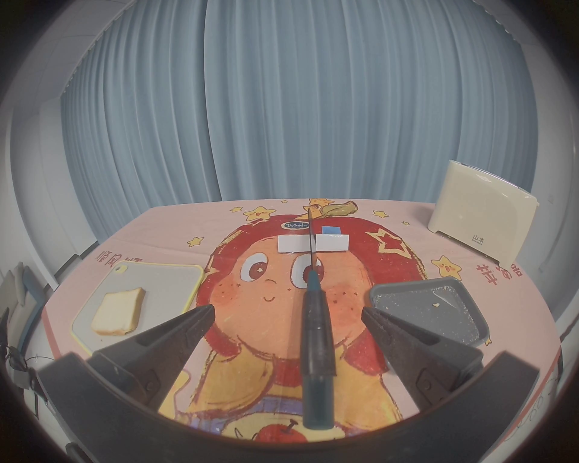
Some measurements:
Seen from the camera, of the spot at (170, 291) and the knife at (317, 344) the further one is the spot at (170, 291).
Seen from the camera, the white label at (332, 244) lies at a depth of 24.4 centimeters.
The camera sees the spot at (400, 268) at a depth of 20.4 centimeters.
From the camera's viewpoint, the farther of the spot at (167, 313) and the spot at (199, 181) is the spot at (199, 181).
